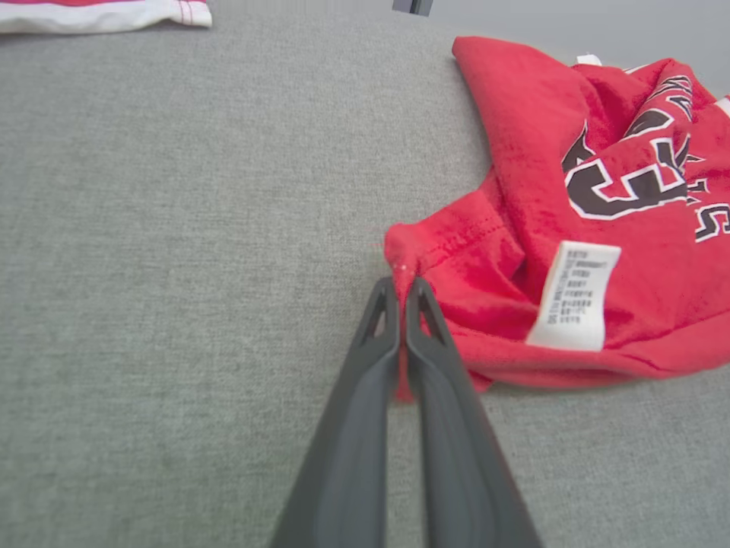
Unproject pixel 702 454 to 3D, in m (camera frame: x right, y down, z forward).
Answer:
(0.149, 0.081, 0.144)

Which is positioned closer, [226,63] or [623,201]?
[623,201]

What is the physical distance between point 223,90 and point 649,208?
238 millimetres

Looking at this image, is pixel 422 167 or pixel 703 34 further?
pixel 703 34

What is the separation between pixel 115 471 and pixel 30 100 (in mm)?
179

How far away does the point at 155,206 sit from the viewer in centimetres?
16.2

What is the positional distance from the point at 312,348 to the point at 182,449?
0.05 meters

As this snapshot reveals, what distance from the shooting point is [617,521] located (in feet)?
0.43

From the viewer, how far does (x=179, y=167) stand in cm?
17.4

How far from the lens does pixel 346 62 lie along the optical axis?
243 mm

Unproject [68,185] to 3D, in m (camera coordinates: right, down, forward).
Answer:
(-0.121, -0.036, 0.162)

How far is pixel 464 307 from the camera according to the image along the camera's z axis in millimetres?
132

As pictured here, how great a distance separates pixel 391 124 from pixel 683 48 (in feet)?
2.59

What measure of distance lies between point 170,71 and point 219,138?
62 mm

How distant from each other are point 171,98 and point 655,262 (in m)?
0.25

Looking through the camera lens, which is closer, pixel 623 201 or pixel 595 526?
pixel 595 526

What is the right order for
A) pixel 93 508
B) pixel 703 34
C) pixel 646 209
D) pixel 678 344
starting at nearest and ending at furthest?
pixel 93 508 < pixel 678 344 < pixel 646 209 < pixel 703 34

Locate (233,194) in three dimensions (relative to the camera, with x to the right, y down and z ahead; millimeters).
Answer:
(-57, -35, 170)

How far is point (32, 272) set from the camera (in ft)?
0.47

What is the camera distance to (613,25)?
22.93 inches

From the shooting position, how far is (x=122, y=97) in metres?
0.19

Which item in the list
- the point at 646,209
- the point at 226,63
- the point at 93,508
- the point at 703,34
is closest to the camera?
the point at 93,508

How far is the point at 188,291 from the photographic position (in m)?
0.15
